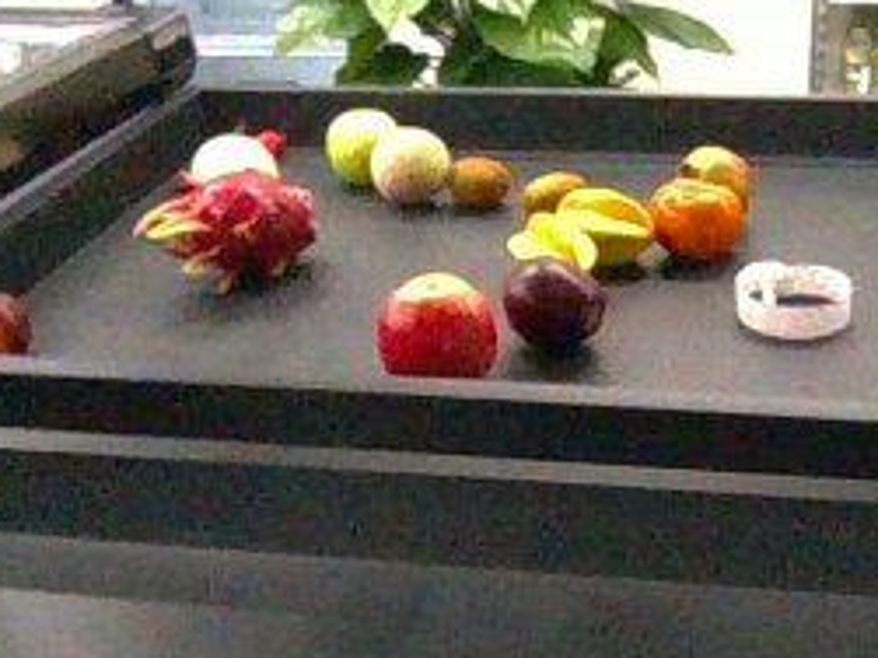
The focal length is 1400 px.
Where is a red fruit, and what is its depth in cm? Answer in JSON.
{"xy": [239, 225], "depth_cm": 124.7}
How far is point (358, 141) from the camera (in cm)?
147.6
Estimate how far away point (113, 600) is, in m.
0.850
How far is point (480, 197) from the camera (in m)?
1.427
